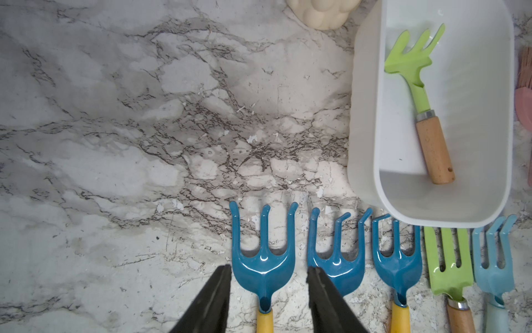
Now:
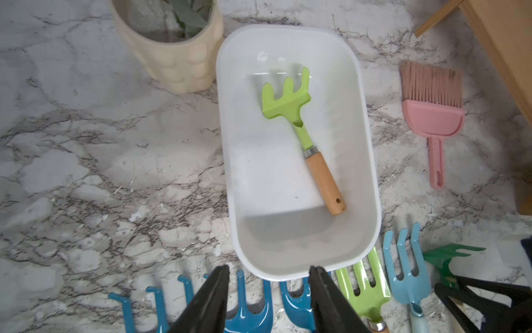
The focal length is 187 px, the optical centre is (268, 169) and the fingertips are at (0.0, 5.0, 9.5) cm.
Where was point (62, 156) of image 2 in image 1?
[197, 63]
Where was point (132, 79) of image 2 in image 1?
[267, 3]
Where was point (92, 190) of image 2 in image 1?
[219, 103]
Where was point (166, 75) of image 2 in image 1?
[318, 2]
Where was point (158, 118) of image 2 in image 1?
[286, 48]
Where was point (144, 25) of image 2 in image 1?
out of view
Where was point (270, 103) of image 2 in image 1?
[395, 58]
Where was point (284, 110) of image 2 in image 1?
[404, 68]
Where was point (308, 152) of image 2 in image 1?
[423, 114]
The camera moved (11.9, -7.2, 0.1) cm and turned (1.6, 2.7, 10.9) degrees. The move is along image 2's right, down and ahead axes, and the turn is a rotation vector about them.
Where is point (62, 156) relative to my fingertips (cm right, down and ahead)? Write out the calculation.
In image 1: (197, 63)
Lens distortion: small
Corrected for the turn = (197, 63) rotated by (-1.6, -2.7, -10.9) degrees = (169, 84)
Disparity in x = 169 − 62 = 107 px
Pixels from centre = 169 − 268 = -99 px
Depth = (focal length × move right − pixels from centre × move ahead) ÷ disparity = (187 × 11.9 − (-99) × 0.1) ÷ 107 = (2225.3 − (-9.9)) ÷ 107 = 2235.2 ÷ 107 = 20.9 cm
Right of the camera = (x − centre x) × depth ÷ focal length = (62 − 268) × 20.9 ÷ 187 = -23.0 cm
Down from the camera = (y − centre y) × depth ÷ focal length = (156 − 169) × 20.9 ÷ 187 = -1.5 cm
Offset = (right, down, depth) − fingertips = (-23.0, -1.5, 20.9) − (0.0, 5.0, 9.5) = (-23.0, -6.5, 11.4) cm
Would closing now pinch that exact spot? no
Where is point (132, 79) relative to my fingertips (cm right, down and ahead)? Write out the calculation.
In image 1: (267, 3)
Lens distortion: small
Corrected for the turn = (267, 3) rotated by (-1.6, -2.7, -10.9) degrees = (228, 15)
Disparity in x = 228 − 132 = 96 px
Pixels from centre = 228 − 268 = -40 px
Depth = (focal length × move right − pixels from centre × move ahead) ÷ disparity = (187 × 11.9 − (-40) × 0.1) ÷ 96 = (2225.3 − (-4)) ÷ 96 = 2229.3 ÷ 96 = 23.2 cm
Right of the camera ≈ -17.0 cm
Down from the camera ≈ -10.6 cm
Offset = (right, down, depth) − fingertips = (-17.0, -10.6, 23.2) − (0.0, 5.0, 9.5) = (-17.0, -15.6, 13.7) cm
Would closing now pinch that exact spot? no
